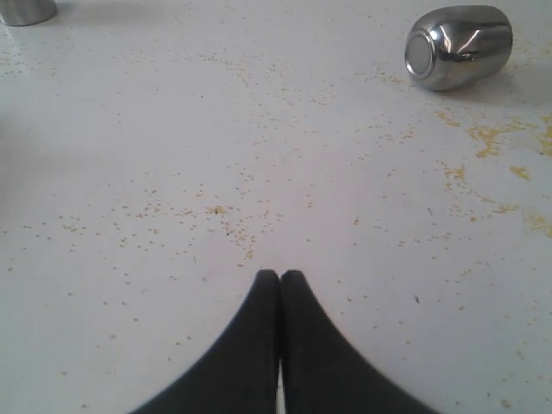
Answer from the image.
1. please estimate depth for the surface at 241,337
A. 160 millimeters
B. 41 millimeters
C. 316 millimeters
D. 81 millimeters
D. 81 millimeters
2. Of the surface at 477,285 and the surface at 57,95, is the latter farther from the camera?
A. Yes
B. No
A. Yes
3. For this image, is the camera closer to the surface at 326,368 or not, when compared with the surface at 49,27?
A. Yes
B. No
A. Yes
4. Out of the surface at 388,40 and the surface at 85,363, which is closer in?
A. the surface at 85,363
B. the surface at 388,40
A. the surface at 85,363
